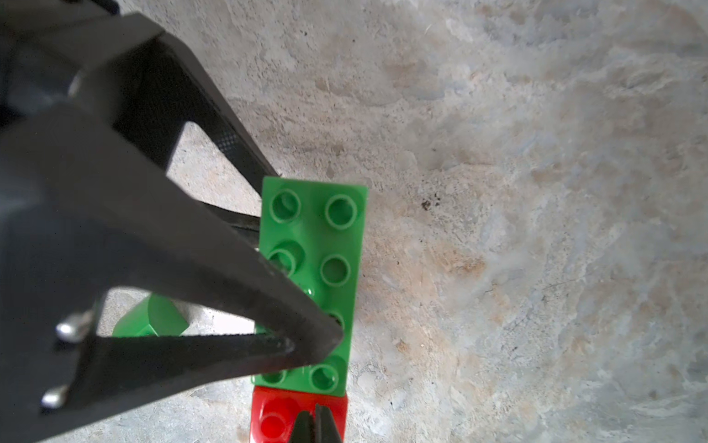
is the camera less than 20 centimetres away from the long green brick near (314, 260)
Yes or no? -> Yes.
which one closer to camera, the spot at pixel (282, 82) or the spot at pixel (664, 413)? -> The spot at pixel (282, 82).
Work out how far the spot at pixel (543, 126) is from the camera's viewpoint. No need to be exact. Write numbers in words. -> Twenty centimetres.
Give an estimate of the distance between the long green brick near (314, 260) and the spot at pixel (543, 126). No need to be exact. Write numbers in words. -> Seventeen centimetres.
The spot at pixel (640, 178) is how far from the camera? No need to be exact. Write numbers in words. -> Twenty centimetres.
